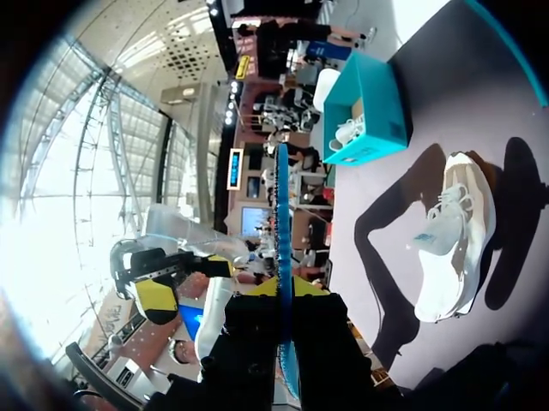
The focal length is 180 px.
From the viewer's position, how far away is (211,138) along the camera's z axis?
20.559 feet

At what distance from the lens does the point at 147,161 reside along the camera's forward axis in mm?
4125

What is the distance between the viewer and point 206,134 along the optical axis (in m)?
5.41

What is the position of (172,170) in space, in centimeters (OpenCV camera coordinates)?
(-390.4, -136.3, 521.8)

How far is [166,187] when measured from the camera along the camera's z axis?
516.2 cm

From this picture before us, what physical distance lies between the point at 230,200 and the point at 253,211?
3.546 feet

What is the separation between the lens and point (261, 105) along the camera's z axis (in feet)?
14.05

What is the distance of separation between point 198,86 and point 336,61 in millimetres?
4565

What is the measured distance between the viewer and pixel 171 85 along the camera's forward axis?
421.9 cm

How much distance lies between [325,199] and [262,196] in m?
4.31

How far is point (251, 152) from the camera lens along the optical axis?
6.75 m

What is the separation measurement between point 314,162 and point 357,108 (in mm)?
2302

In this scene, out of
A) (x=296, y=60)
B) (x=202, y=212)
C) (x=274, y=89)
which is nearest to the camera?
(x=296, y=60)

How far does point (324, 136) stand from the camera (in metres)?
0.72

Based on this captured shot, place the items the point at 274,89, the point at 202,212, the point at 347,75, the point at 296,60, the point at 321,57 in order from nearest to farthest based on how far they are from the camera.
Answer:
the point at 347,75
the point at 321,57
the point at 296,60
the point at 274,89
the point at 202,212

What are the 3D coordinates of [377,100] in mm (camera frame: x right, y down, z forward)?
(238, -288, 364)

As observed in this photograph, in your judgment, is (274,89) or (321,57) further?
(274,89)

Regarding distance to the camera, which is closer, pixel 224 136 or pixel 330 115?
pixel 330 115

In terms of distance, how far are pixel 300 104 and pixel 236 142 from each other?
4080mm

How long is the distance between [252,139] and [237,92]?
204.0 centimetres

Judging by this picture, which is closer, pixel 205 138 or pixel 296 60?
pixel 296 60

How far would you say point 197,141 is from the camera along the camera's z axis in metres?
5.35

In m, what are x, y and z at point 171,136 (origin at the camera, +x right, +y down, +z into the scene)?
(-3.898, -2.517, 4.875)
